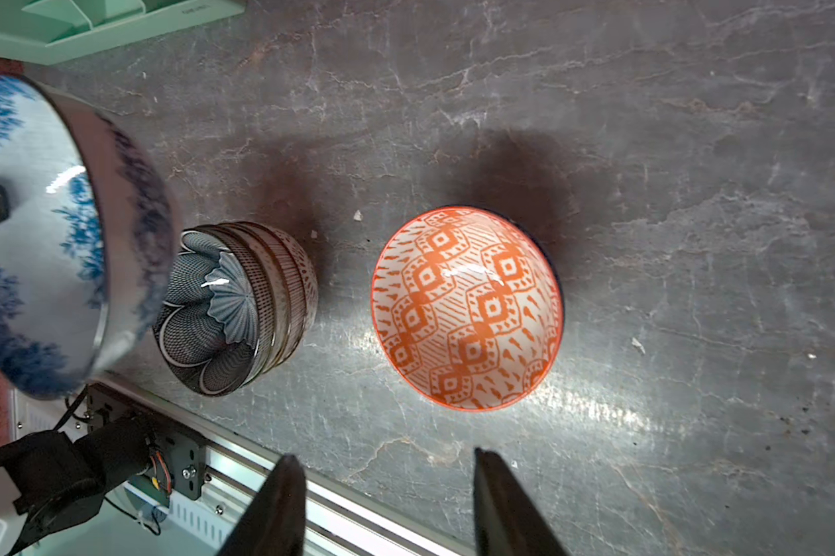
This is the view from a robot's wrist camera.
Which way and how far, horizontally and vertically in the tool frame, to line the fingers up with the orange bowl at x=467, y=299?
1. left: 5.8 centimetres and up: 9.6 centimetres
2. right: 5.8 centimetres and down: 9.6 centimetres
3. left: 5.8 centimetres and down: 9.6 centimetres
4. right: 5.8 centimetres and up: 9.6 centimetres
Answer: 2.
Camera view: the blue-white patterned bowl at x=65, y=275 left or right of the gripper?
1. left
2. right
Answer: 1.
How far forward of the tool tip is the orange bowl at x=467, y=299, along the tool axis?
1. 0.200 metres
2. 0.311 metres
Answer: 1.
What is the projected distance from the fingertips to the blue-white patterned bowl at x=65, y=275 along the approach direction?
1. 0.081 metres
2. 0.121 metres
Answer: 2.
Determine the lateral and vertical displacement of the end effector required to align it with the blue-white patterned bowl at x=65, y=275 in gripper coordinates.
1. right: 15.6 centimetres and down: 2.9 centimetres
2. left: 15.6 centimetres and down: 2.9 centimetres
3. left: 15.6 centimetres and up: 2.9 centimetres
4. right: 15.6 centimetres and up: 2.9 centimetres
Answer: 2.
